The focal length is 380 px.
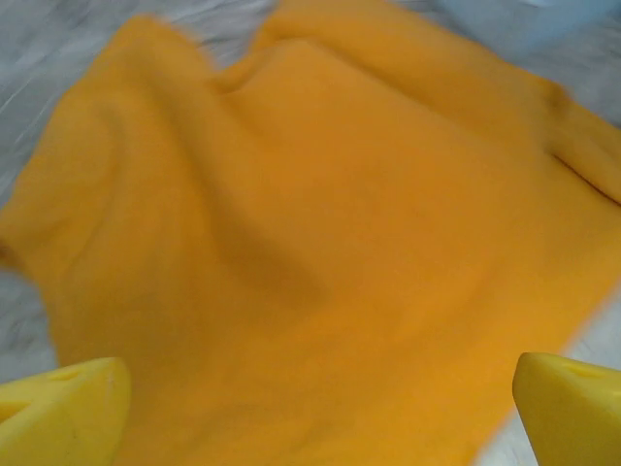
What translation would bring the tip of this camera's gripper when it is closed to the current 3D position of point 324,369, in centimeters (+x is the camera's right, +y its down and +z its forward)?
(0.6, 6.7, 19.2)

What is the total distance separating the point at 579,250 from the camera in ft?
1.14

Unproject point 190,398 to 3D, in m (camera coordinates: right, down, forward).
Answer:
(-0.091, 0.121, 0.278)

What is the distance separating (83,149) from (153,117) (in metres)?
0.07

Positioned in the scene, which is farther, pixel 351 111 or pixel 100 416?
pixel 351 111

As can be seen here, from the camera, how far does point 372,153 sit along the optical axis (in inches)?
15.05

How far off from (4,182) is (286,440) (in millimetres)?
351

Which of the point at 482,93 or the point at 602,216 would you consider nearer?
the point at 602,216

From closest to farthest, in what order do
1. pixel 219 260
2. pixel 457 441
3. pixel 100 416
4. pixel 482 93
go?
pixel 100 416 → pixel 457 441 → pixel 219 260 → pixel 482 93

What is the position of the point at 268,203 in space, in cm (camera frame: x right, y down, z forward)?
(-4.4, -2.8, 35.4)

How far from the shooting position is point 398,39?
0.44 meters

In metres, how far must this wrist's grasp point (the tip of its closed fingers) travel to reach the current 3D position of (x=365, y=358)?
0.21

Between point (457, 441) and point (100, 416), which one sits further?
point (457, 441)

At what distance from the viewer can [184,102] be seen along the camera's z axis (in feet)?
1.27

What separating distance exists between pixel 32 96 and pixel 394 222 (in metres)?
0.41

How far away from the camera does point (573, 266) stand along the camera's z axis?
340 millimetres

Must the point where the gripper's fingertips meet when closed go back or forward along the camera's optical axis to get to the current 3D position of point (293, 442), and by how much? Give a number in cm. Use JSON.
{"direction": "forward", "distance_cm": 17.1}

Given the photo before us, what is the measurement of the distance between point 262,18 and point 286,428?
1.529 feet

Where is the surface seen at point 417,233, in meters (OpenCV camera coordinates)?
(0.094, 0.000, 0.351)

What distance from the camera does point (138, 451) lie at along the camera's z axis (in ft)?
0.87

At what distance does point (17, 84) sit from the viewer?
0.41 meters

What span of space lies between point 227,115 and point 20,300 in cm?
24.6

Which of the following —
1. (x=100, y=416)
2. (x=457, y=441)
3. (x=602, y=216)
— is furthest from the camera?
(x=602, y=216)

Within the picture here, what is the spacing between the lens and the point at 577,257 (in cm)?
34.4

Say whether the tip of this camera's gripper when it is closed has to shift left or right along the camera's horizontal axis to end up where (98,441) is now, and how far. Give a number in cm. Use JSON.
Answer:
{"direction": "left", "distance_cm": 4.8}

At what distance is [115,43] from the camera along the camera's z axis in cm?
42.4

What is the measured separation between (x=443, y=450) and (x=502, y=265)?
0.16 m
